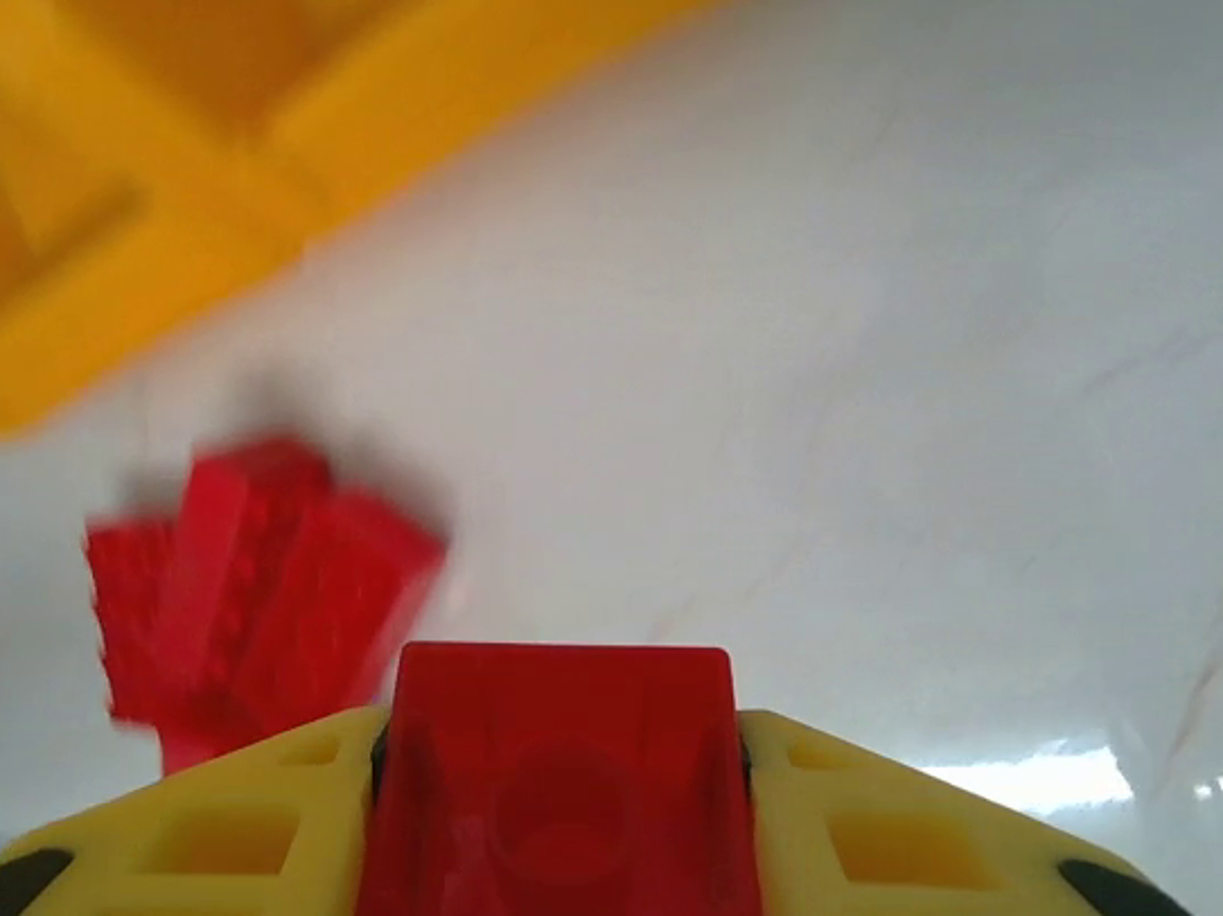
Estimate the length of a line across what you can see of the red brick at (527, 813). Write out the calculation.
Physical span ≈ 3.0 cm
Endpoints: (371, 813), (750, 813)
Apparent span = 750 − 371 = 379 px
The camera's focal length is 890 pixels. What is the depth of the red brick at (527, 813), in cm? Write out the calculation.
Distance = focal length × physical span ÷ apparent span = 890 × 3.0 ÷ 379 = 7.0 cm
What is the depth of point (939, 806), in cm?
7.1
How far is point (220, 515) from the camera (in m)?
0.217
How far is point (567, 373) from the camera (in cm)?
20.7
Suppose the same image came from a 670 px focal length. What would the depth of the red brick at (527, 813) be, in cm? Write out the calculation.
Distance = focal length × physical span ÷ apparent span = 670 × 3.0 ÷ 379 = 5.3 cm
